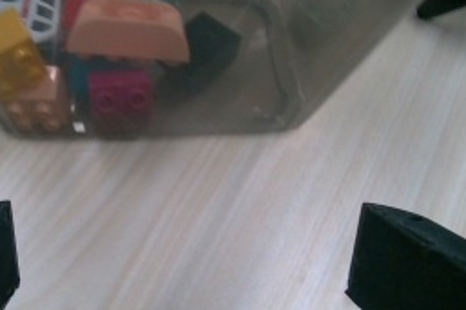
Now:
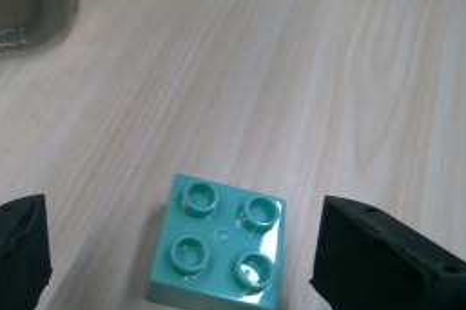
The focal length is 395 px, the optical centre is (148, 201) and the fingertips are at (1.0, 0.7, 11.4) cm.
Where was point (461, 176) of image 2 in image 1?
out of view
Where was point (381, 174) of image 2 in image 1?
out of view
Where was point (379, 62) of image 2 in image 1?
out of view
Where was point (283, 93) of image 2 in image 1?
[442, 176]
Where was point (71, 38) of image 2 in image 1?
[305, 124]
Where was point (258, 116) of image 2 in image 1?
[424, 192]
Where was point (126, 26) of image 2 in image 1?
[338, 116]
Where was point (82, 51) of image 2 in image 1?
[312, 133]
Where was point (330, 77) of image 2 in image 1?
out of view
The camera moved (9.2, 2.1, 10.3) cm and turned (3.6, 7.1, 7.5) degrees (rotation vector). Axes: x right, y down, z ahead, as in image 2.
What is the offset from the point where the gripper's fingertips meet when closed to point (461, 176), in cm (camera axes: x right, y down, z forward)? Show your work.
Match in image 1: out of view, so can't triangulate
Depth ≈ 14.3 cm
Right of the camera ≈ 11.5 cm
Down from the camera ≈ -0.9 cm
Offset = (right, down, depth) - fingertips = (11.5, -0.9, 14.3) - (1.0, 0.7, 11.4) = (10.5, -1.6, 2.9) cm
Would closing now pinch that exact spot? no
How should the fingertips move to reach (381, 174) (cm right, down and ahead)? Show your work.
Match in image 1: out of view, so can't triangulate
Depth ≈ 14.0 cm
Right of the camera = (x - centre x) · depth / focal length = (381 - 148) · 14.0 / 395 = 8.3 cm
Down from the camera = (y - centre y) · depth / focal length = (174 - 201) · 14.0 / 395 = -1.0 cm
Offset = (right, down, depth) - fingertips = (8.3, -1.0, 14.0) - (1.0, 0.7, 11.4) = (7.3, -1.7, 2.6) cm
Would closing now pinch that exact spot? no
